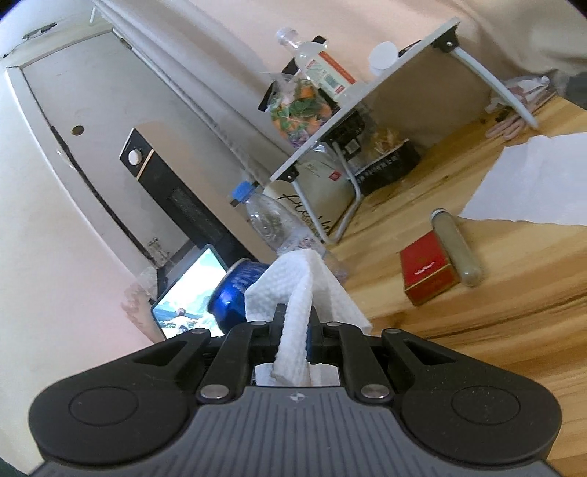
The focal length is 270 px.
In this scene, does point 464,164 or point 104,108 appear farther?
point 104,108

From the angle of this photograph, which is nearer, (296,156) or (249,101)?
(296,156)

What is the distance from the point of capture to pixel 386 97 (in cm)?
54.5

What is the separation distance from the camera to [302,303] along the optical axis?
111 mm

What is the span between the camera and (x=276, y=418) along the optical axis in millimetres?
45

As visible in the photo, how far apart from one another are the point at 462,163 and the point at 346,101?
232 mm

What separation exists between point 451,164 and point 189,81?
78.2 cm

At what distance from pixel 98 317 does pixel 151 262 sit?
0.200m

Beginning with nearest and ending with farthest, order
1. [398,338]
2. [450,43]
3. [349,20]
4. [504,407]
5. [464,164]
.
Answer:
[504,407] < [398,338] < [450,43] < [464,164] < [349,20]

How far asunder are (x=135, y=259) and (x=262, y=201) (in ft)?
1.385

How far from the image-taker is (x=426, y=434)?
0.041 metres

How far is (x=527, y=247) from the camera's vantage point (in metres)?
0.179

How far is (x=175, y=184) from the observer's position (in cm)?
56.8

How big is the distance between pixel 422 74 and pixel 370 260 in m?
0.445

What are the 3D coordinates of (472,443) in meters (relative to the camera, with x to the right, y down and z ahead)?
(0.035, 0.038, 0.035)

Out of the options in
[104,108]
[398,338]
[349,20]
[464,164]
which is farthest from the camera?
[104,108]

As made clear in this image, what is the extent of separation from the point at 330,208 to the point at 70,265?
69.0 centimetres

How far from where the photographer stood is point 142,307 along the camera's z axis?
578mm

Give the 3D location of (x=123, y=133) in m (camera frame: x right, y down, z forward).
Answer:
(-0.530, -0.361, 0.660)

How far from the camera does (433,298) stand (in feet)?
0.795

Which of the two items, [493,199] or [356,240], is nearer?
[493,199]

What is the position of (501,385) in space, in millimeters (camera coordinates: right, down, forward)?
(54, 35, 49)

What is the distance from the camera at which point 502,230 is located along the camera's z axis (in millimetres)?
220
